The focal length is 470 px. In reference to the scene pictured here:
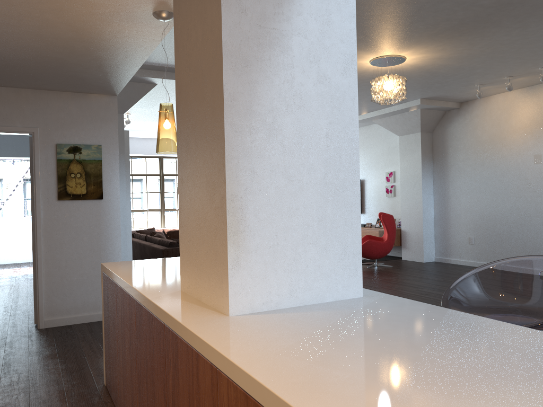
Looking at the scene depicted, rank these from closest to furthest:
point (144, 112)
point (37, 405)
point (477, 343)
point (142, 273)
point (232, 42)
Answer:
point (477, 343), point (232, 42), point (142, 273), point (37, 405), point (144, 112)

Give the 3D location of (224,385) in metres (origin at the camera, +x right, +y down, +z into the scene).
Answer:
(-0.13, 0.49, 1.27)

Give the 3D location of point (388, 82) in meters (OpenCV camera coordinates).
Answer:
(1.45, -1.50, 5.81)

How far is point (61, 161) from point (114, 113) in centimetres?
78

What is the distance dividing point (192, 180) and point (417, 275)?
20.9 feet

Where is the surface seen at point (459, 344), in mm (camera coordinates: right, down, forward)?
(520, 389, 1300)

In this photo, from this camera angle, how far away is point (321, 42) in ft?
6.15

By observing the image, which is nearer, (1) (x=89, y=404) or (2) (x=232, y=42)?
(2) (x=232, y=42)

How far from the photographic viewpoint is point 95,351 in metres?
4.09

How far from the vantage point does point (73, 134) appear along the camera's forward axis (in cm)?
508

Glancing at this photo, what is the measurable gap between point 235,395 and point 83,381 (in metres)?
2.66

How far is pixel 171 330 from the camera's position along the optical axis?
1730mm

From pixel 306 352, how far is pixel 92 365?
119 inches

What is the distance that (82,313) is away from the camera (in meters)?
5.11

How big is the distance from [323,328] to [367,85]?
619cm

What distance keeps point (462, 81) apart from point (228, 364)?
6920 mm

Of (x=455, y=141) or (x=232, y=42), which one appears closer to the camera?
(x=232, y=42)

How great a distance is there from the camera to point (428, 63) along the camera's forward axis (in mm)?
6062

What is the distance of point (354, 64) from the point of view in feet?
6.40

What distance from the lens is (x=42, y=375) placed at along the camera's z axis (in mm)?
3531

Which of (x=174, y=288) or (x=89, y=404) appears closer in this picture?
(x=174, y=288)

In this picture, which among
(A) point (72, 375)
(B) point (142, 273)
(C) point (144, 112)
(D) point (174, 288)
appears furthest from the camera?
(C) point (144, 112)

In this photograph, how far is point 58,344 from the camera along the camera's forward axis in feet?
14.2
